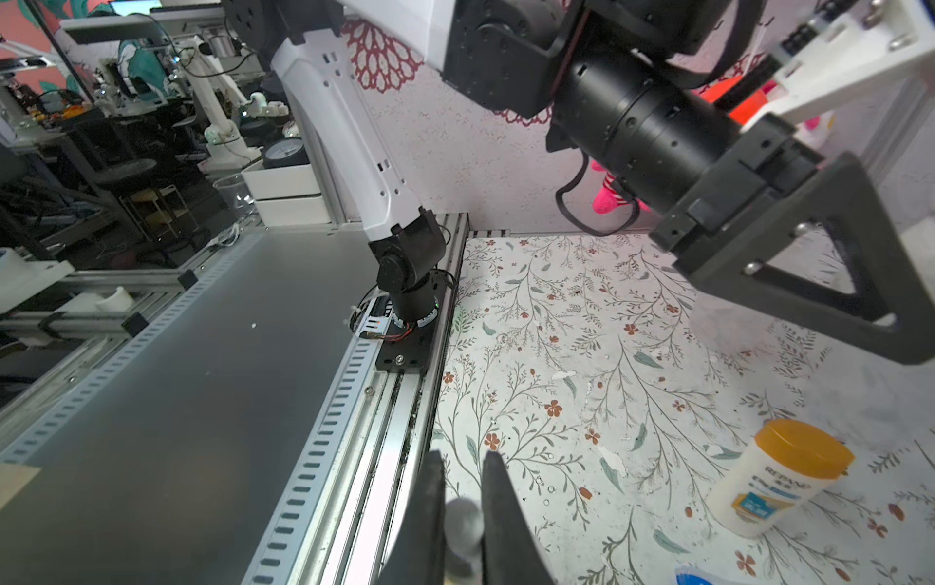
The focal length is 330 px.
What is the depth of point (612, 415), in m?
0.35
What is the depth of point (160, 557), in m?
0.30
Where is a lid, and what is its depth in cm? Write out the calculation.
Position in the image: (800, 445)
Opposite edges: (793, 470), (814, 427)
Apparent size = √((814 − 793)² + (470 − 427)²) = 48 px
True size ≈ 2.9 cm
Distance = focal length × true size / apparent size = 330 × 2.9 / 48 = 19.9 cm
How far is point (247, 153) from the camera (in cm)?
108.1
